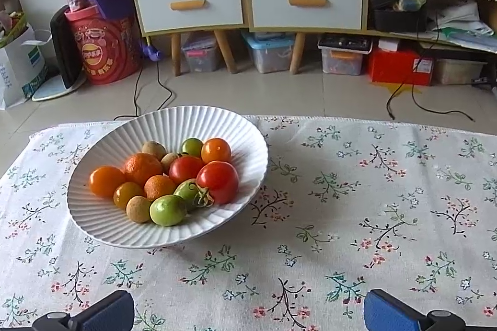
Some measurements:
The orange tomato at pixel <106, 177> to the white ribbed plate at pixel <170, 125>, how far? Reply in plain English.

I get 4.4 inches.

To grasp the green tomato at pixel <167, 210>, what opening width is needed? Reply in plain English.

Around 1.3 inches, I'd say.

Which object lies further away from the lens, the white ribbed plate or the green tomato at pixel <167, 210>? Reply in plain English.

The white ribbed plate sits farther back.

